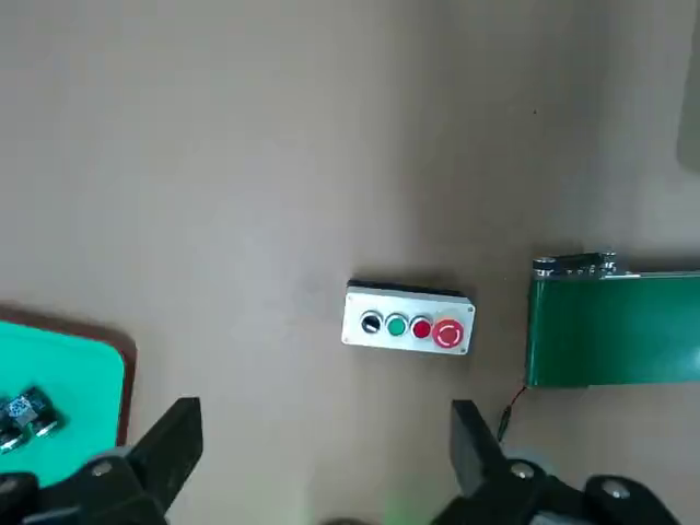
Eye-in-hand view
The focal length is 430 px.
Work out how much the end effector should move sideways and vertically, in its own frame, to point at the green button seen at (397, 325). 2.4 inches to the right, 2.8 inches down
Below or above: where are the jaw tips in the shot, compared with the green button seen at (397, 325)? below
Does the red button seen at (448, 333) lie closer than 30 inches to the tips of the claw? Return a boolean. true
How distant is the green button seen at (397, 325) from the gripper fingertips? 15.7 inches
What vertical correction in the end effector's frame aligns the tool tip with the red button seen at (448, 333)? 3.2 inches down
